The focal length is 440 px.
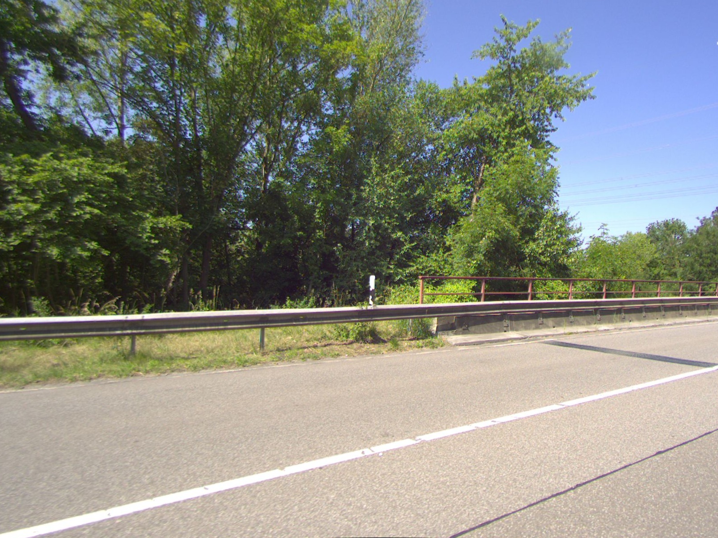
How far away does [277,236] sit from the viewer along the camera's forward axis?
17190 millimetres

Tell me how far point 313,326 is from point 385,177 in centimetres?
965

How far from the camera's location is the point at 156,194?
14691 mm

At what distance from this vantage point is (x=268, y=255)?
18.3 m

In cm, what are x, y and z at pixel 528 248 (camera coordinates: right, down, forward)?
(611, -71, 1555)

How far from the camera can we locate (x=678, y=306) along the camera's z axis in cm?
1558

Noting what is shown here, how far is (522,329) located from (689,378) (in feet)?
15.2

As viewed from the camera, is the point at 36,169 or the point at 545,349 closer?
the point at 545,349

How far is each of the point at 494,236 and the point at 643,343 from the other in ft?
19.9

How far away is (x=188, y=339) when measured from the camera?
8.65 metres

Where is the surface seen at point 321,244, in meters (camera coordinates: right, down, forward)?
(-1.48, -0.94, 17.54)

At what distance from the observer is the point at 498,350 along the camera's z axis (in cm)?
833

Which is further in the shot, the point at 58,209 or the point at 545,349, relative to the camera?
the point at 58,209

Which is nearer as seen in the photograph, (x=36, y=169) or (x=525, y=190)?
(x=36, y=169)

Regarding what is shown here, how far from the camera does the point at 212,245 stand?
19870 millimetres

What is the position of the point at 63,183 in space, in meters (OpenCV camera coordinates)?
(-6.27, -1.75, 9.83)

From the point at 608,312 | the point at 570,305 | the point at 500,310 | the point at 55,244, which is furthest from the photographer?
the point at 608,312

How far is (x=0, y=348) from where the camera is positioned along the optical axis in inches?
324

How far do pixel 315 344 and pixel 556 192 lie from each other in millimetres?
12864

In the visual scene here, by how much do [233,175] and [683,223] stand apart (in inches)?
2696

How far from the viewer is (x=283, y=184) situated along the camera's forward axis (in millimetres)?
16936

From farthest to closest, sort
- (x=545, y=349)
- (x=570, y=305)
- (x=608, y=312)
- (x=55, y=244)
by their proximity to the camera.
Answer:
(x=608, y=312), (x=570, y=305), (x=55, y=244), (x=545, y=349)

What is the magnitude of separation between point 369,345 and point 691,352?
6.23 metres
